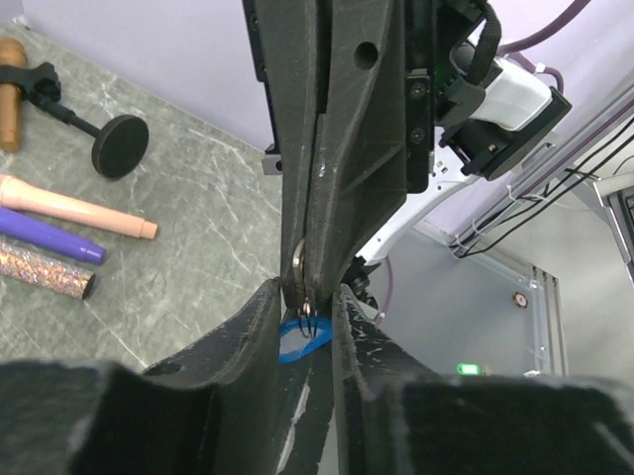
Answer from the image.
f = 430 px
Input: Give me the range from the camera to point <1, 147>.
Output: about 660 mm
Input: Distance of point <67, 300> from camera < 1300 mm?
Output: yes
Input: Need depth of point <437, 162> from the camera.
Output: about 537 mm
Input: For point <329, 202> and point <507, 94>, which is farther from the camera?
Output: point <507, 94>
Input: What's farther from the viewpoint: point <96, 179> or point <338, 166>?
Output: point <96, 179>
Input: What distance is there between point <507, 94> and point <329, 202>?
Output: about 332 mm
